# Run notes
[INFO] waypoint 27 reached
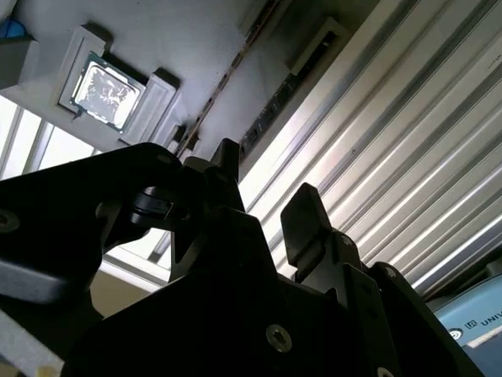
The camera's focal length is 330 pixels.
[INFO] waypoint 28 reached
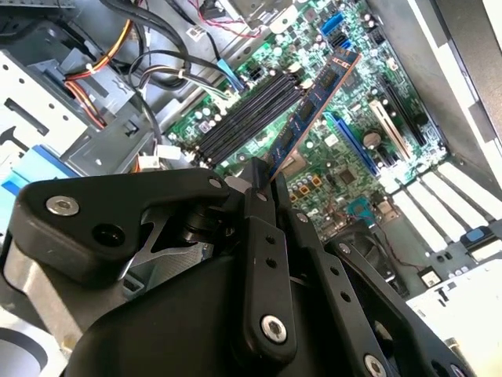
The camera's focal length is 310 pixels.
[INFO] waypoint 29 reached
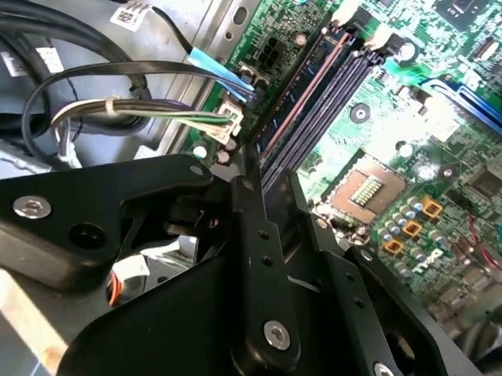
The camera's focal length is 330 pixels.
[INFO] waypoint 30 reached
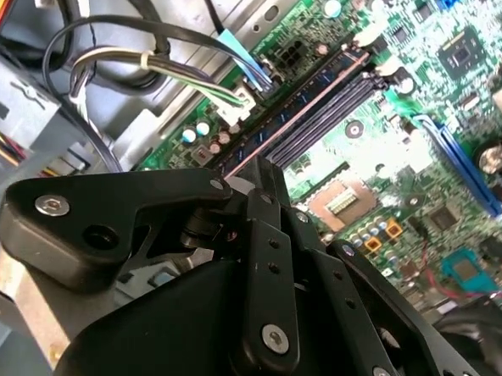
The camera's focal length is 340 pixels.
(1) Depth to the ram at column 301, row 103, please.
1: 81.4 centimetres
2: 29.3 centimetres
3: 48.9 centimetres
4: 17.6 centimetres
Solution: 4
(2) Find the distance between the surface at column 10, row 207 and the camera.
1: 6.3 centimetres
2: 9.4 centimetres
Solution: 1
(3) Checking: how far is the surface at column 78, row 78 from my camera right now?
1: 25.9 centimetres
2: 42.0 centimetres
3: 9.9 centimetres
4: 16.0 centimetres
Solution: 4
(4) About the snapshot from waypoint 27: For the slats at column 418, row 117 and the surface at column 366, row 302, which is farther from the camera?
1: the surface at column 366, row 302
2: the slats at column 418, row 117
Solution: 2
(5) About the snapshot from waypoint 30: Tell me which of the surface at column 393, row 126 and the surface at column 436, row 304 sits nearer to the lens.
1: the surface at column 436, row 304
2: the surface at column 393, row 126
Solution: 2
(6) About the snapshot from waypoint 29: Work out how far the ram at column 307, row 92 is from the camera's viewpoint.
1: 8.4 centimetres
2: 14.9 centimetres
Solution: 2
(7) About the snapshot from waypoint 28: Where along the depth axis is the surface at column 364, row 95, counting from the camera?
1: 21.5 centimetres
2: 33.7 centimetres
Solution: 2
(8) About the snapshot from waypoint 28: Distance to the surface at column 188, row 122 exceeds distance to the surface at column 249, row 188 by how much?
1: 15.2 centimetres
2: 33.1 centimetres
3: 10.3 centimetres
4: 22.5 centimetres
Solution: 4
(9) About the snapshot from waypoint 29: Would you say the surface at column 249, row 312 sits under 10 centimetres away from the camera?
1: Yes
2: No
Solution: 1
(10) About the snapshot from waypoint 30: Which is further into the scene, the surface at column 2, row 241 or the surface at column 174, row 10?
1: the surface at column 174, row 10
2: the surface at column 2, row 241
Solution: 1
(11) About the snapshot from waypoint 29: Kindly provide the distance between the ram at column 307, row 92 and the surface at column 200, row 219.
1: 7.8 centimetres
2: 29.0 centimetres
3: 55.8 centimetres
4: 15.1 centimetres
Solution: 1
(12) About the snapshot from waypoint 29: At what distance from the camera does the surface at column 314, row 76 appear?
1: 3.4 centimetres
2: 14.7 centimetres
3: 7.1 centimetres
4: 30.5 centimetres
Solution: 2
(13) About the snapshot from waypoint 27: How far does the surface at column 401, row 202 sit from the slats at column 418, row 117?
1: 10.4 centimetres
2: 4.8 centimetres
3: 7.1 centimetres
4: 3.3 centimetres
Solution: 3
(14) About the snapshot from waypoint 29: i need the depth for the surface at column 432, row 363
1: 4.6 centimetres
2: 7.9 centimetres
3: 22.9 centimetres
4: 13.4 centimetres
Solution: 2
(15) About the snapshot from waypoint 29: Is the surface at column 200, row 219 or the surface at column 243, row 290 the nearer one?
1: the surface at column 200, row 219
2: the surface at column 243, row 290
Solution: 2
